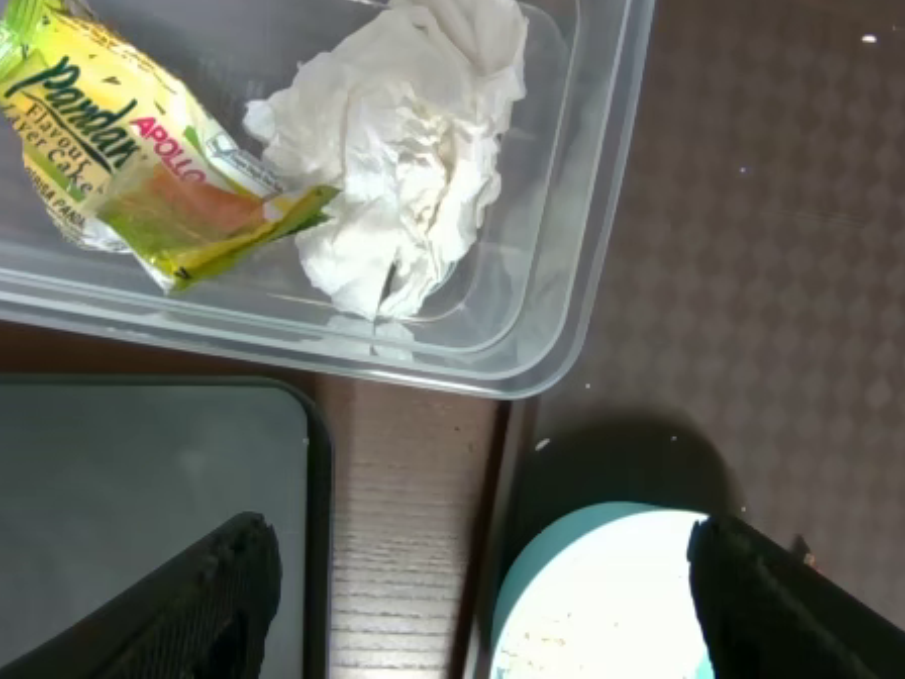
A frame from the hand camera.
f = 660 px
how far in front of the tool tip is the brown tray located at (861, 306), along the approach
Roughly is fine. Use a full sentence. In the gripper's forward direction, the gap from the tips to the brown tray located at (861, 306) measures 20cm.
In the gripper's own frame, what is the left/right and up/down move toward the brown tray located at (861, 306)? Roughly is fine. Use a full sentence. In the gripper's own frame, pointing the fingers straight at the brown tray located at (861, 306) calls for a shift of 17cm right and 5cm down.
